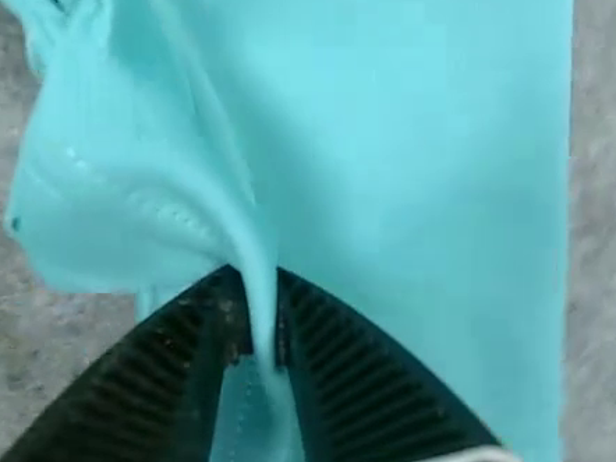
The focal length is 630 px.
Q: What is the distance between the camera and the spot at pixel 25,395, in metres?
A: Roughly 0.182m from the viewpoint.
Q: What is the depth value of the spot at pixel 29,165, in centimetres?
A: It's 12.0cm away.
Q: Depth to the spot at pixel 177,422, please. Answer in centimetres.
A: Estimated at 9.0cm.
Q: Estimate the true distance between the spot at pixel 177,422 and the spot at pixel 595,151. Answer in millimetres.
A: I get 129mm.
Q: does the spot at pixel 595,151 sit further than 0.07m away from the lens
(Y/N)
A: Y.
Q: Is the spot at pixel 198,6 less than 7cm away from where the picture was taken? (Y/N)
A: N.
